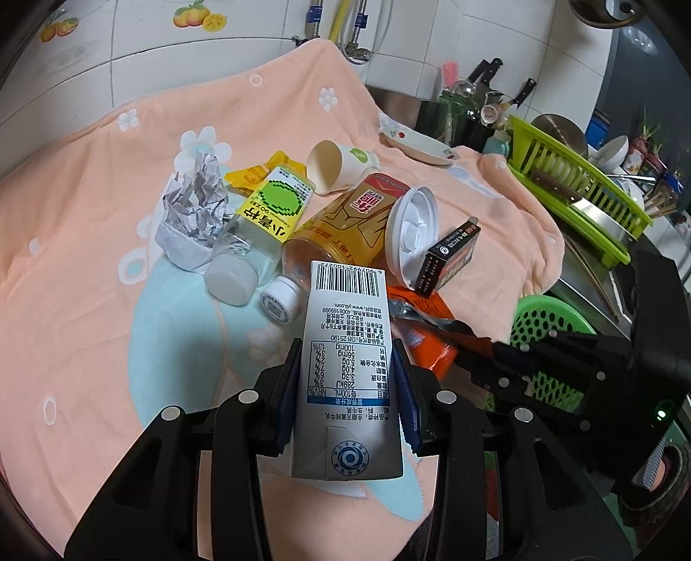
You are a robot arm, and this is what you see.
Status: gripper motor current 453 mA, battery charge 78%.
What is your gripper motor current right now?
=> My gripper motor current is 453 mA.
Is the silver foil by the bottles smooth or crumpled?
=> Crumpled.
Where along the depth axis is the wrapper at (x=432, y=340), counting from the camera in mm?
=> 161 mm.
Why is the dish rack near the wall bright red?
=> The dish rack isn't red; it's bright green.
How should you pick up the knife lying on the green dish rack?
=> By its handle, away from the blade.
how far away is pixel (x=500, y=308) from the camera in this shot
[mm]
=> 249 mm.
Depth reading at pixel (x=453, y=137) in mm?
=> 619 mm.
